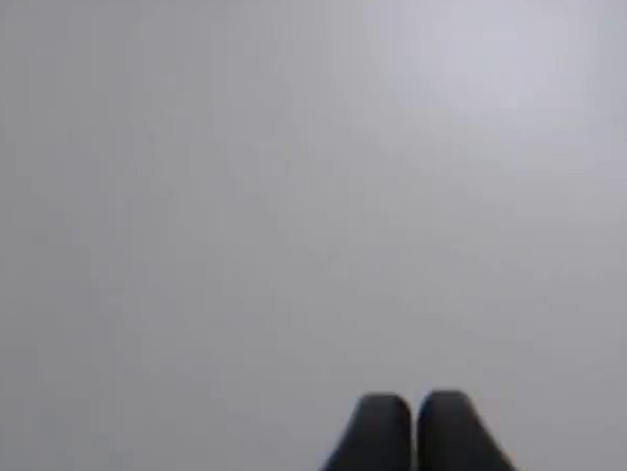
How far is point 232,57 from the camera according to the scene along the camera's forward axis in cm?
25.7

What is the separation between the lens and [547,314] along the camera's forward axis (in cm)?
24.9

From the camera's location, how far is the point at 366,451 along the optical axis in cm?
9.9

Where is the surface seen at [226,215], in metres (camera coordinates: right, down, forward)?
(-0.022, -0.005, 0.254)

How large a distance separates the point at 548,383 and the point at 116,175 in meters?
0.125

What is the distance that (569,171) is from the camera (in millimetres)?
252

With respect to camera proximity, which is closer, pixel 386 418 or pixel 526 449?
pixel 386 418

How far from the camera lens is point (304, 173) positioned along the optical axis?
254 millimetres

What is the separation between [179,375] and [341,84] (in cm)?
8.7

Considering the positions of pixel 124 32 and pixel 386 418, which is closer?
pixel 386 418

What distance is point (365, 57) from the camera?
25.6cm

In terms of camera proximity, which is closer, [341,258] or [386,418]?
[386,418]

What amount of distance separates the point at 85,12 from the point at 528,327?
143 mm

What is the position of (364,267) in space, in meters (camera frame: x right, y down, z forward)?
(0.013, 0.008, 0.251)

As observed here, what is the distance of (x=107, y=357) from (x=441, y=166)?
99 millimetres

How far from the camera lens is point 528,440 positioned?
0.247 m

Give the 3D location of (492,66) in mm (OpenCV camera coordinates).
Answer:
(48, -45, 255)

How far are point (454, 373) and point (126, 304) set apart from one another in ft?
0.284

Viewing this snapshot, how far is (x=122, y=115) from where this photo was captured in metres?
0.257

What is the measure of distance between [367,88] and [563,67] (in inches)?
2.10

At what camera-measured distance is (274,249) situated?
25.3 cm
